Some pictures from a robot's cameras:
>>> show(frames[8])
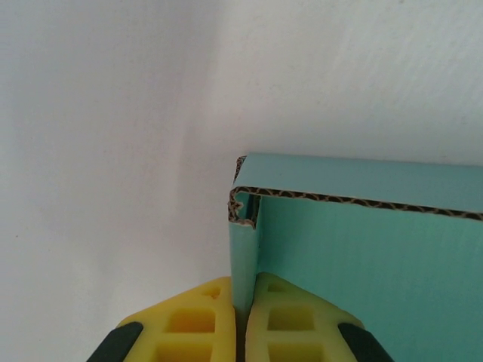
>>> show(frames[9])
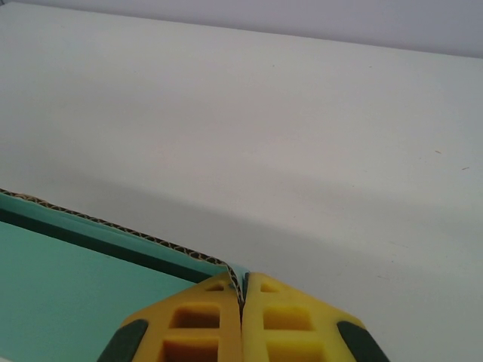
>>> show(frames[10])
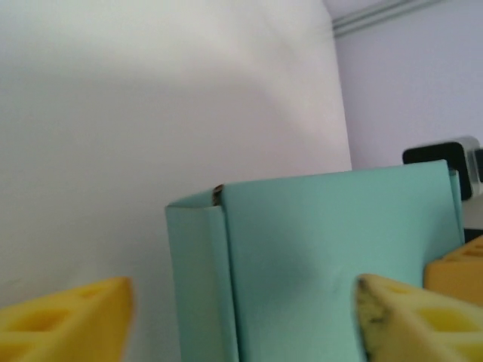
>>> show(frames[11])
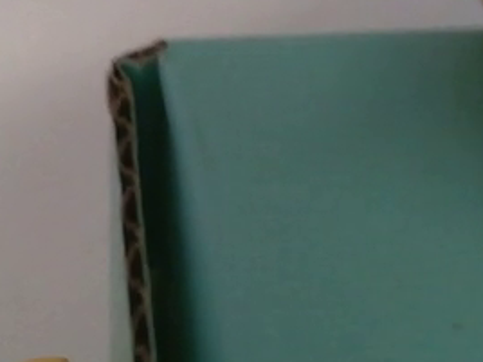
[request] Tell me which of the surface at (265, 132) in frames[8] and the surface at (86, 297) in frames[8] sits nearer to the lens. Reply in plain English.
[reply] The surface at (265, 132) in frames[8] is nearer.
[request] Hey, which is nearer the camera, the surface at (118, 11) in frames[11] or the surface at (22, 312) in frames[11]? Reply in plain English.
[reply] That's the surface at (22, 312) in frames[11].
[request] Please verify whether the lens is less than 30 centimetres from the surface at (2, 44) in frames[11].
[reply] yes
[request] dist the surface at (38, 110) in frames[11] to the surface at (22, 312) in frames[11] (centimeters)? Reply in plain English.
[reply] Estimated: 5.8 centimetres.
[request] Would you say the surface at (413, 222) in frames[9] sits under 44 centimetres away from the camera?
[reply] yes
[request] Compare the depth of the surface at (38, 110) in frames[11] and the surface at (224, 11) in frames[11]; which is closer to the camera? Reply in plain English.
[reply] Pretty sure it's the surface at (38, 110) in frames[11].
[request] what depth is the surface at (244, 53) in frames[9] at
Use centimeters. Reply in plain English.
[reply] Close to 44.9 centimetres.
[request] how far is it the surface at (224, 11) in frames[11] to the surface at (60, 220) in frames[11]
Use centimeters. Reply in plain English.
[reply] They're about 8.8 centimetres apart.
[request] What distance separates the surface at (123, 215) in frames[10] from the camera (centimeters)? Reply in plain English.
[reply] It's 12.2 centimetres away.
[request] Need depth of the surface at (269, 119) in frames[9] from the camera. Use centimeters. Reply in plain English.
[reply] Estimated at 33.8 centimetres.
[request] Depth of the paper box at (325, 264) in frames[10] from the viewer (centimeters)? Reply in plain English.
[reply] It's roughly 9.9 centimetres from the lens.
